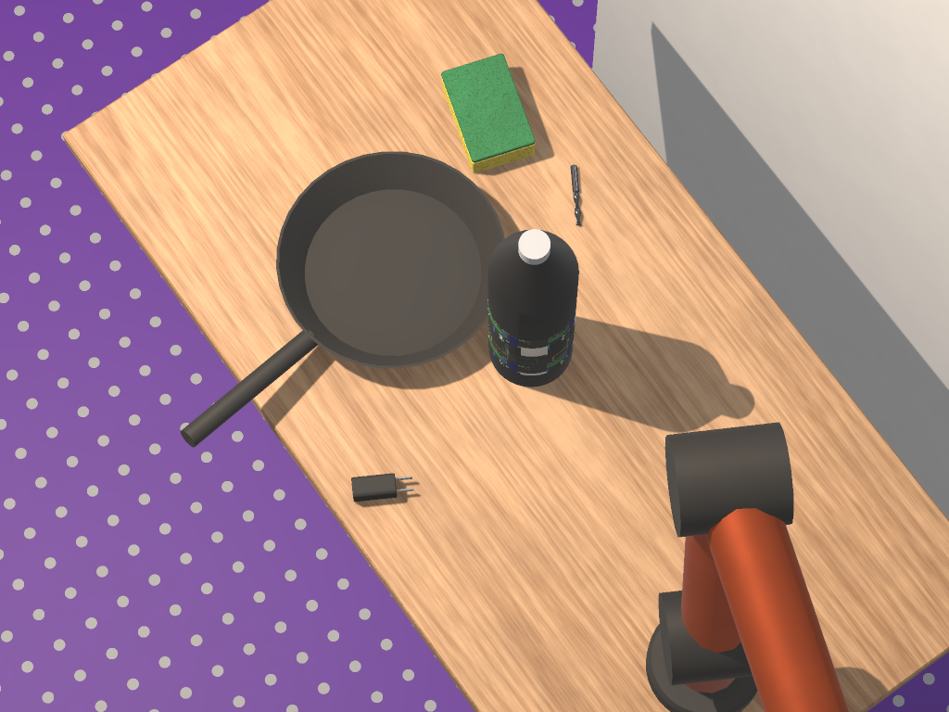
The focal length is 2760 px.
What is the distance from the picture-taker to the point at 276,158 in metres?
2.95

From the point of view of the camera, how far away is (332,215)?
2.93m

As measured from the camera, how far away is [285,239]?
2882 millimetres

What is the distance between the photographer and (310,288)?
2902 millimetres

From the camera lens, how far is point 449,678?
3.66 metres

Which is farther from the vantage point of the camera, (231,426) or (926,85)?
(231,426)

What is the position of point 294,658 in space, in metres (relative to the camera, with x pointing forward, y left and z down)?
(3.671, 0.239, 0.402)

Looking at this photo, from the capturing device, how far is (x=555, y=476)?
2.84 meters

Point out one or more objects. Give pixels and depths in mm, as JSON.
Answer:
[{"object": "sponge", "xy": [487, 113], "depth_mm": 2926}, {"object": "pan", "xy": [377, 270], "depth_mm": 2908}]

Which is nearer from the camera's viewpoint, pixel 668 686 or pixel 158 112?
pixel 668 686

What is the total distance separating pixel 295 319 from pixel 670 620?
1.748ft

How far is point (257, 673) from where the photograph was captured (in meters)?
3.67

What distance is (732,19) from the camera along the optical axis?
3.26 metres

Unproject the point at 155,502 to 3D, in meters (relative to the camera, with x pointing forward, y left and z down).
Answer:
(3.738, 0.432, 0.197)

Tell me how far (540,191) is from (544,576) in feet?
1.37

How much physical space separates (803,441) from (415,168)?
49.7 cm

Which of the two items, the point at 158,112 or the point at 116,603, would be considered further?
the point at 116,603

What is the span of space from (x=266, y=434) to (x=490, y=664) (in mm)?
1048
